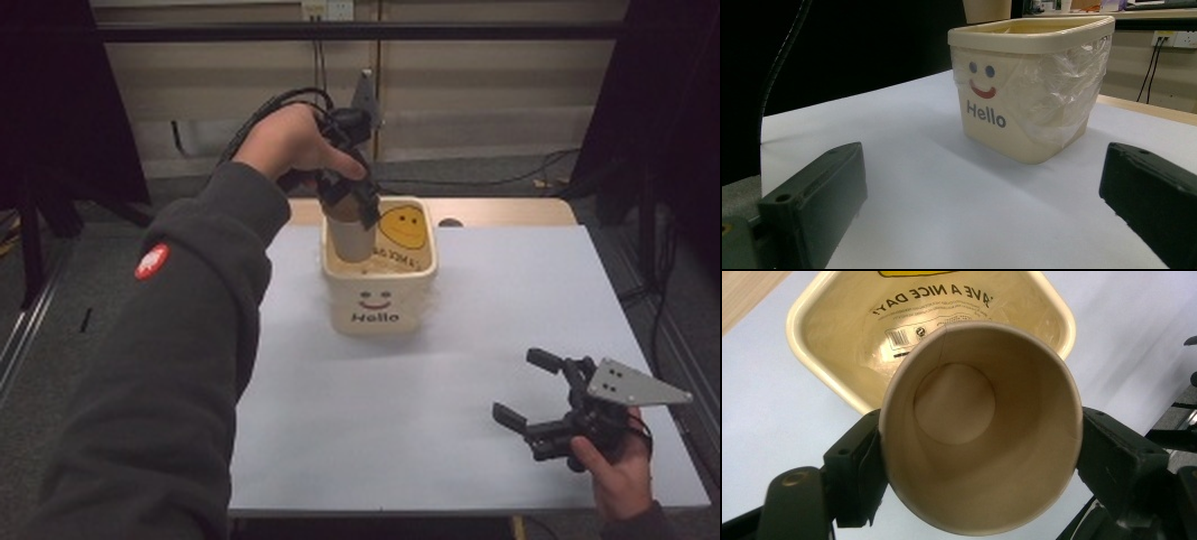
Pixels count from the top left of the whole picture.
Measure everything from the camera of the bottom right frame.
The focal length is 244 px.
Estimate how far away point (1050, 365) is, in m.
0.076
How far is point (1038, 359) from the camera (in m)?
0.079
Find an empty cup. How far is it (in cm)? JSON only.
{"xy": [980, 422], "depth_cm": 15.6}
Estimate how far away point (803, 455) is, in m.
0.288
